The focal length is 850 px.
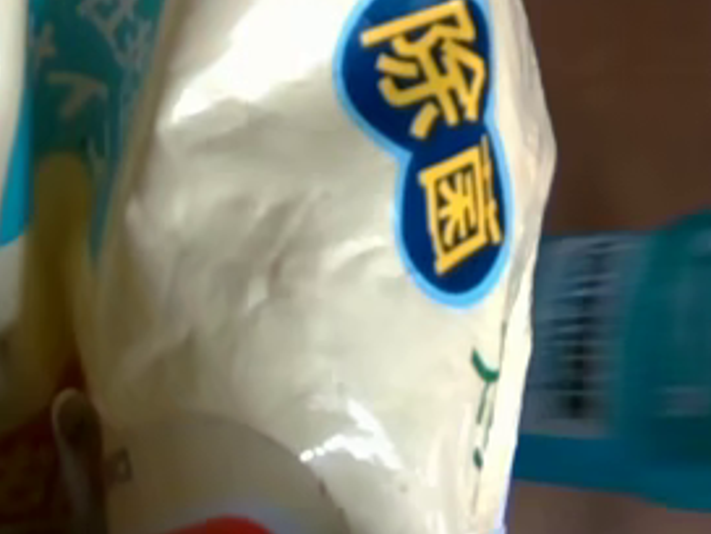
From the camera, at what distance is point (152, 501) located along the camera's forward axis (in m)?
0.065

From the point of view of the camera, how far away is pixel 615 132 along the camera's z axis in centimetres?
56.8

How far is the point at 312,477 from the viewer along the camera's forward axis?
68 millimetres

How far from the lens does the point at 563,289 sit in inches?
8.35
